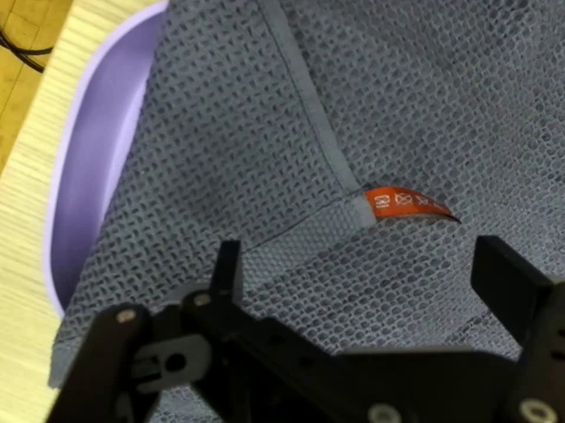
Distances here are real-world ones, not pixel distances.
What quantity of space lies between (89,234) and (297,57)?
0.430 ft

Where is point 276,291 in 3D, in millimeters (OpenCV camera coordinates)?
(-3, 37, 201)

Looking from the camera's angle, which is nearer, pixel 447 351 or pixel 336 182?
pixel 447 351

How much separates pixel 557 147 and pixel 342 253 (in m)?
0.118

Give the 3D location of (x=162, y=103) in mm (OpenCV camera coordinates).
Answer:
(-46, -42, 164)

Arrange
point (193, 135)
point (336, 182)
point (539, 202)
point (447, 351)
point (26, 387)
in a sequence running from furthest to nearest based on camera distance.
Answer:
point (26, 387)
point (539, 202)
point (336, 182)
point (193, 135)
point (447, 351)

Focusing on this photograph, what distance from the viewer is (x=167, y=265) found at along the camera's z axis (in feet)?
0.611

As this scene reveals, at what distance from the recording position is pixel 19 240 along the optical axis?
0.715ft

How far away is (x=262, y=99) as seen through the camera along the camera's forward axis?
17.1 centimetres

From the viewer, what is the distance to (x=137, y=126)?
17.0cm

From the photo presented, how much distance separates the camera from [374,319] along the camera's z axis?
21.0cm

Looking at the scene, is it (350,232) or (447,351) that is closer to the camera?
(447,351)

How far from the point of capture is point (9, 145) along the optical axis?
2.918 ft

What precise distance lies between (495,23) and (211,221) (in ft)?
0.489

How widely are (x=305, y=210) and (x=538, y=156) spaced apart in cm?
11.8

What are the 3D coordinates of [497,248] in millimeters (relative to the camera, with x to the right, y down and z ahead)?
(68, 12, 138)

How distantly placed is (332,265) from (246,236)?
4.3 centimetres

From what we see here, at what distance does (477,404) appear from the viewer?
0.079 meters

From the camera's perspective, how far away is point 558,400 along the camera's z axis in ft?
0.239

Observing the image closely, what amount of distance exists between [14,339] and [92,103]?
14.3 cm

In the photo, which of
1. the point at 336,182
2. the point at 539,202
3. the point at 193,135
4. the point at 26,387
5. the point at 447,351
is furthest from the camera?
the point at 26,387

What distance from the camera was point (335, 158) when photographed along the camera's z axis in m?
0.185
